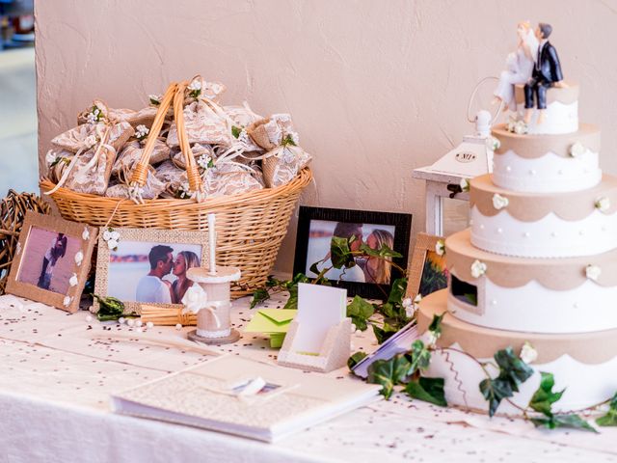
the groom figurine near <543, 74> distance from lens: 1.9 m
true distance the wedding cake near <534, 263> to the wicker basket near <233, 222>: 0.6 m
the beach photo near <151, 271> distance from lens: 2.3 m
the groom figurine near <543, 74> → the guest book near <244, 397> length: 0.5 m
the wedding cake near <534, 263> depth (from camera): 1.9 m
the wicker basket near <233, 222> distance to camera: 2.3 m
